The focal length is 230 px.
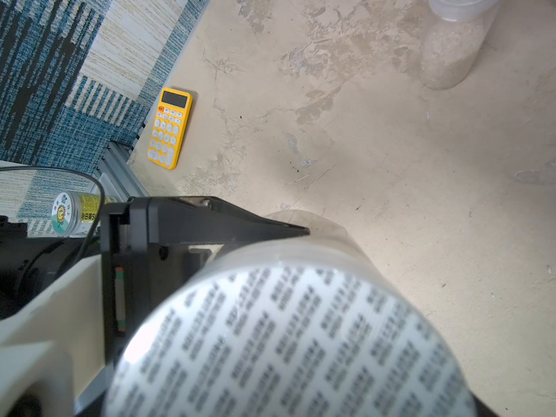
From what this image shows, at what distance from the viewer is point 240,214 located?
129mm

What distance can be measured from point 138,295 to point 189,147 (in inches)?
15.03

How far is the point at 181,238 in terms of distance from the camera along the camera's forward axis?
121 millimetres

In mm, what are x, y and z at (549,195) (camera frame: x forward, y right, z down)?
(224, 270, -12)

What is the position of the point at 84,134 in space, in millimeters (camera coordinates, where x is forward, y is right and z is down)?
(534, -430, -154)

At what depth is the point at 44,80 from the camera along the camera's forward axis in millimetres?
439

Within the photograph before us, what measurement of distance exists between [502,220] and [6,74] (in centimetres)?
74.4

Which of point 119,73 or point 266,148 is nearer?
point 266,148

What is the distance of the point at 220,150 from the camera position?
42.1cm

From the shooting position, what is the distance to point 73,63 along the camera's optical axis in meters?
0.451

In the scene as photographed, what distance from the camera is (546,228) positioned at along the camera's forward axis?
223 mm

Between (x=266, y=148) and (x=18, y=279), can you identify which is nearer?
(x=18, y=279)

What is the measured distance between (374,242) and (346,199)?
0.204 feet

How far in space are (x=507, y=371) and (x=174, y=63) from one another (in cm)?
70.0

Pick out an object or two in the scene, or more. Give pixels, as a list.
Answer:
- pale screw lid (291,335)

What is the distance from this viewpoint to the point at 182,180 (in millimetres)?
457

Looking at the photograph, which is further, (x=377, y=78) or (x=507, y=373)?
(x=377, y=78)

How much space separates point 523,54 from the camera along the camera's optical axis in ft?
0.785
